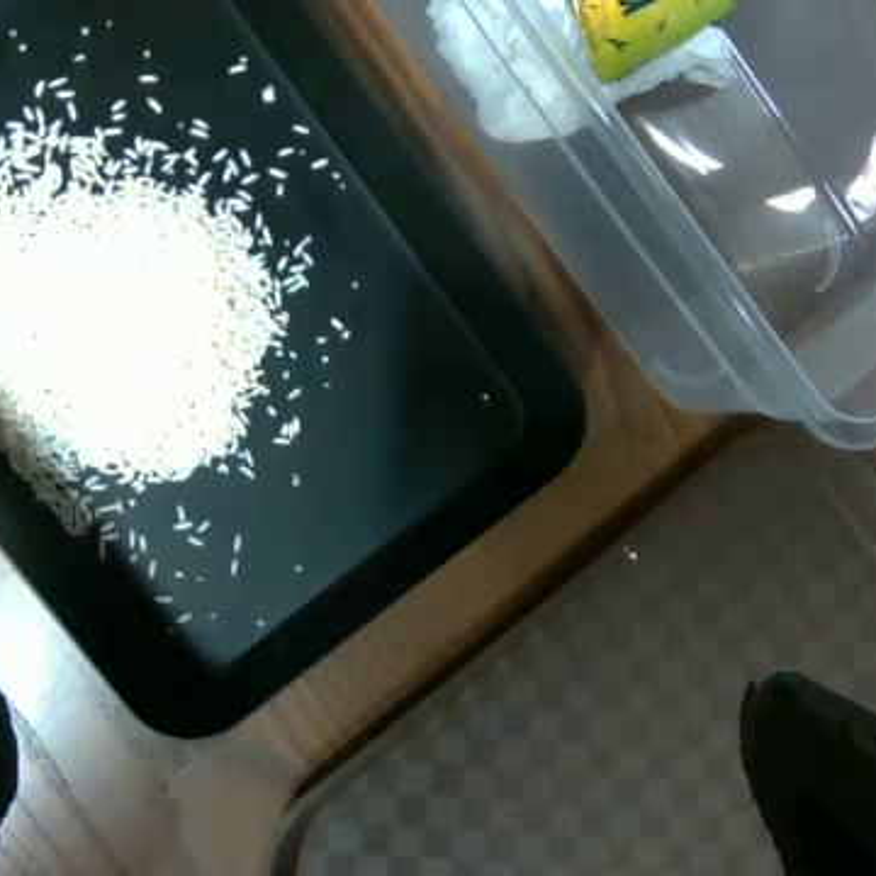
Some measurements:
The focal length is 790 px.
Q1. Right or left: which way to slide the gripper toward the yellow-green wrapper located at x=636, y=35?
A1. Going by the photo, right.

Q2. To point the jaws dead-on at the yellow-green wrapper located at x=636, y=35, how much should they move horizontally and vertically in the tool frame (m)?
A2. You'd move 0.091 metres to the right and 0.078 metres up.

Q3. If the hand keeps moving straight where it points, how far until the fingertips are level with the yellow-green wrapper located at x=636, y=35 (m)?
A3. About 0.237 metres.

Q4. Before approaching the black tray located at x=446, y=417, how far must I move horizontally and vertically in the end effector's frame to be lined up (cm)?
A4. The in-plane displacement from the gripper axis to the black tray located at x=446, y=417 amounts to 2.8 centimetres to the right and 5.6 centimetres down.

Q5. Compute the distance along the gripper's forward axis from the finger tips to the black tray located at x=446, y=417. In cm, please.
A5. Roughly 21.0 centimetres.

